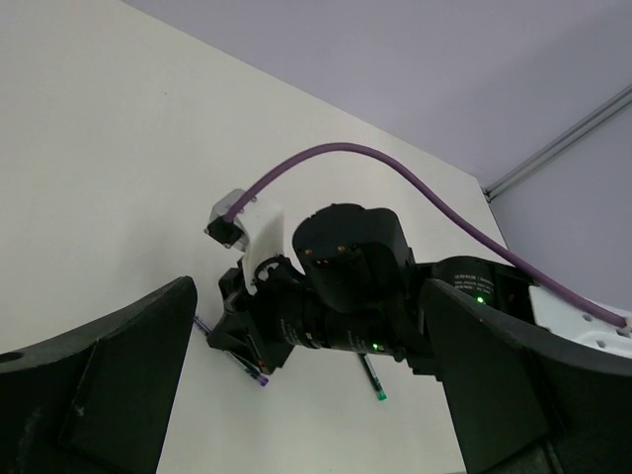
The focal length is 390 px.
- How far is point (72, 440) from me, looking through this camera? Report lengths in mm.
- 74 millimeters or so.
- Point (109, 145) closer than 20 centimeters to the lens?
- no
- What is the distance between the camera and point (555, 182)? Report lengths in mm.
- Looks like 988 millimeters.
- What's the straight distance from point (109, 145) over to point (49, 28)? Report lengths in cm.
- Somewhere around 20.2 centimeters.
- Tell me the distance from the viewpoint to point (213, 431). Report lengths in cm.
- The depth is 36.4 centimeters.
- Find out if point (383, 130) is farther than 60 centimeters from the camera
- yes
